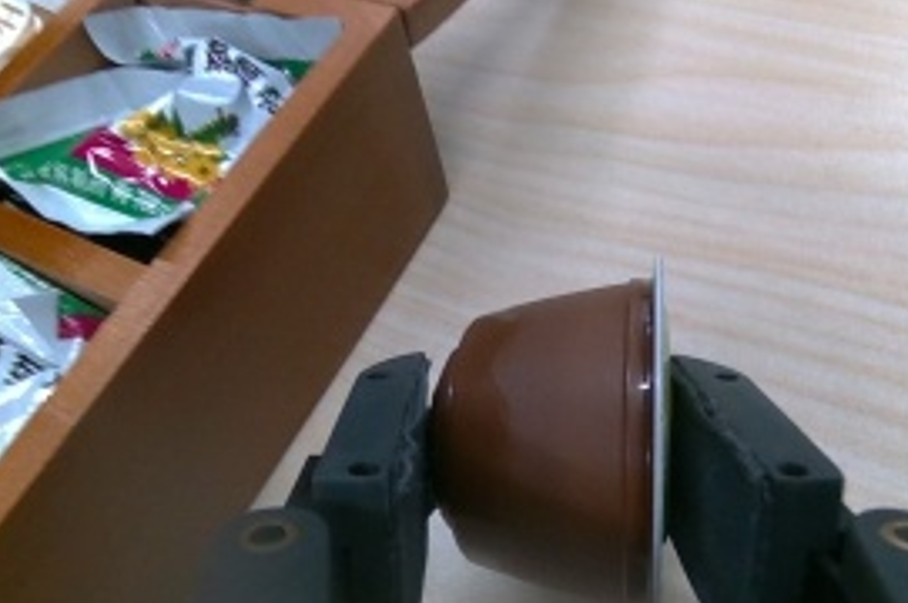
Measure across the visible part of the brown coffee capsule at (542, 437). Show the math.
Physical size ≈ 2.8 cm
Endpoints: (433, 431), (651, 443)
Apparent size = √((651 - 433)² + (443 - 431)²) = 218 px
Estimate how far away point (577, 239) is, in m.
0.163
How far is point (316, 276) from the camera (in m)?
0.137
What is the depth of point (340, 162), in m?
0.131
